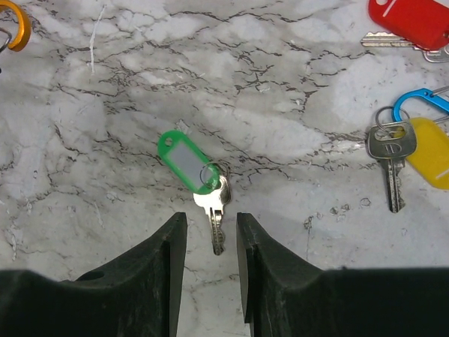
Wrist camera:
> After a 3 centimetres push forward along its pointing axis, is the end effector still shy of the red-tagged key at <426, 22>?
yes
> Is the green-tagged key at <179, 153> less than 8.8 centimetres from the gripper's fingertips?
yes
> left or right of the gripper, the blue clip?
right
